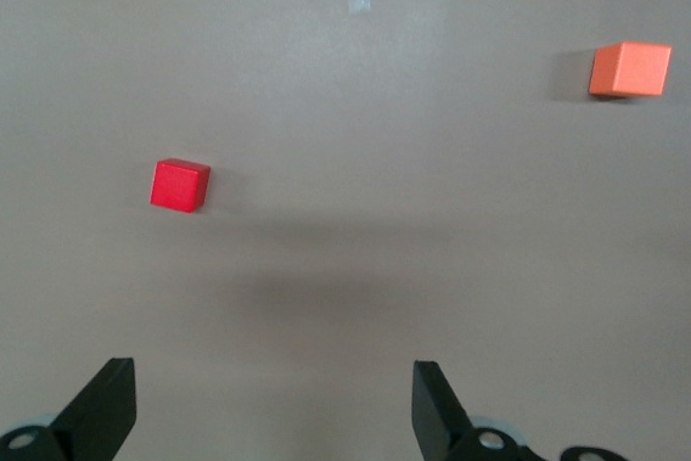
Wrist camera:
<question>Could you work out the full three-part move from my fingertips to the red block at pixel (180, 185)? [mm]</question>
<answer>Go 125 mm left, 39 mm up and 349 mm forward.</answer>
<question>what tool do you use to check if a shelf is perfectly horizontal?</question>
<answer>a spirit level</answer>
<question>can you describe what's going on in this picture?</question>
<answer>two small blocks, one red and one orange, sit apart on a plain grey surface. the dark fingers of an open gripper poke in from the bottom edge, and they aren't holding anything.</answer>
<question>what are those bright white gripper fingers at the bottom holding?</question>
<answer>the gripper fingers are actually black, and they aren't holding anything.</answer>
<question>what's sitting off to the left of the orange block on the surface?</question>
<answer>a red block</answer>
